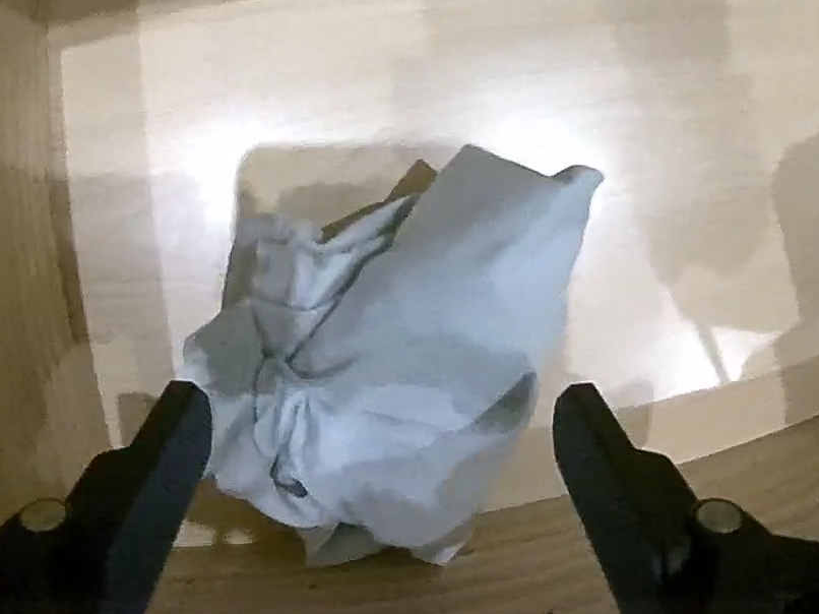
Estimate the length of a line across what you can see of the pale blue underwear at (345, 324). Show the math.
Real size: about 9.3 cm
Endpoints: (225, 277), (537, 400)
Size in pixels = sqrt((537 - 225)^2 + (400 - 277)^2) = 335 px
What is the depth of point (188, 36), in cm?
17.8
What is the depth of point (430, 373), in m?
0.147
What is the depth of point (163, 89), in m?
0.178
